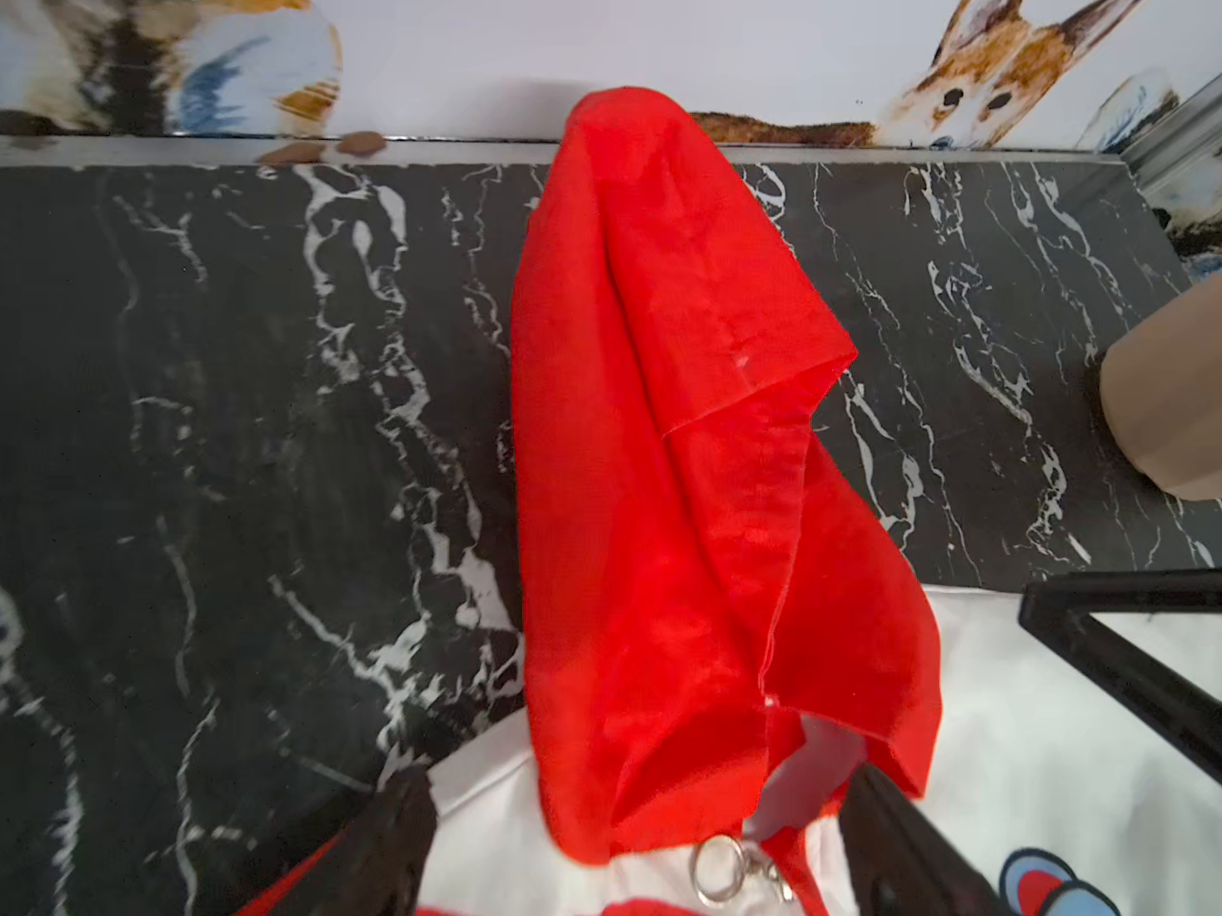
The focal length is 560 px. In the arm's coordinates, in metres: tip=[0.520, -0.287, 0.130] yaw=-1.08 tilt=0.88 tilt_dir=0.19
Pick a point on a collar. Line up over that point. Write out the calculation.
Collar: pixel (606, 746)
Going straight down, the gripper lands at: (558, 758)
Error right in the picture ~ 0.016 m
Error up in the picture ~ 0.002 m
Picture right, in the arm's axes = (cos(yaw), sin(yaw)) = (cos(-1.08), sin(-1.08)) = (0.471, -0.882)
Picture up, in the arm's axes = (-sin(yaw), cos(yaw)) = (0.882, 0.471)
Move = error right * picture right + error up * picture up = 0.016 * (0.471, -0.882) + 0.002 * (0.882, 0.471) = (0.009, -0.013) m
Goal = tip + move = (0.520, -0.287) + (0.009, -0.013) = (0.529, -0.300) m
Distance to move = sqrt(0.009**2 + (-0.013)**2) = 0.016 m
Lined up before moving (within 0.02 m)? 0.016 < 0.02, so yes
